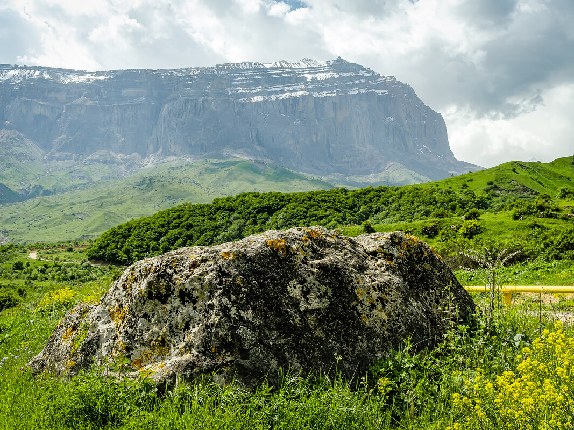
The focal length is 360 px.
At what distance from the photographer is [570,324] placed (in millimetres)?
6691

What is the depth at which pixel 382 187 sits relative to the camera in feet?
184

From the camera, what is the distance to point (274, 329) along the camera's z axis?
447 cm

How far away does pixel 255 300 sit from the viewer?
4567mm

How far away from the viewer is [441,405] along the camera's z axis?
12.7 ft

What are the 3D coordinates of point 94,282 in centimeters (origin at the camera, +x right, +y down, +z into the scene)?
(-756, 268, 1398)

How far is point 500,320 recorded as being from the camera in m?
5.58

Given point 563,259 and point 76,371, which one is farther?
point 563,259

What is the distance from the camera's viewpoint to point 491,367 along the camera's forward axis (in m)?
4.75

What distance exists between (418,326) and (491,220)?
2916 cm

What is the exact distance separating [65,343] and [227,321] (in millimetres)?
2805

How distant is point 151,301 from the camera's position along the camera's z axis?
4784 millimetres

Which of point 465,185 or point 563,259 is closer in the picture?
point 563,259

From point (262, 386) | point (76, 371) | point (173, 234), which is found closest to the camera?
point (262, 386)

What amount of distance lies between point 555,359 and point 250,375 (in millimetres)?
3590

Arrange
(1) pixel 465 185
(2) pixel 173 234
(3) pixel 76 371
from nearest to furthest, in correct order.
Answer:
(3) pixel 76 371 < (2) pixel 173 234 < (1) pixel 465 185

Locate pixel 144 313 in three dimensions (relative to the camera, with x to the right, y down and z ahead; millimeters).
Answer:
(-1906, 1328, 4779)

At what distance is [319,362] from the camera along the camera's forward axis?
4.49 m

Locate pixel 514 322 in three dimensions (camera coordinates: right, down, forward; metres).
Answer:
(3.87, 1.84, 6.10)

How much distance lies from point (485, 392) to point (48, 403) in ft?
14.8

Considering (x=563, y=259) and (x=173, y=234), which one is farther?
(x=173, y=234)

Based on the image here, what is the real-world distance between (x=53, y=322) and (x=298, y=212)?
130ft

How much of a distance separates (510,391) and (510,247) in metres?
21.5
